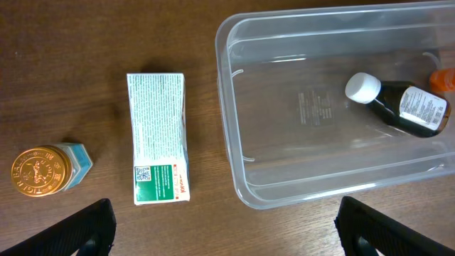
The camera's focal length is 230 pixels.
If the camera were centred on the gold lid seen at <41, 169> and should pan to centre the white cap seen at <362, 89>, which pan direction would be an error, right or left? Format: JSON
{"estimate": "left"}
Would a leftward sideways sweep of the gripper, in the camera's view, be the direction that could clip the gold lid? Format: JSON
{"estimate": "yes"}
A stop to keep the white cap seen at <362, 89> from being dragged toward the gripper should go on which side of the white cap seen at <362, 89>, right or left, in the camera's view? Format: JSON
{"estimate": "left"}
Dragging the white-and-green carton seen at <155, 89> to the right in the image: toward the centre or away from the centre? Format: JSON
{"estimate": "toward the centre"}
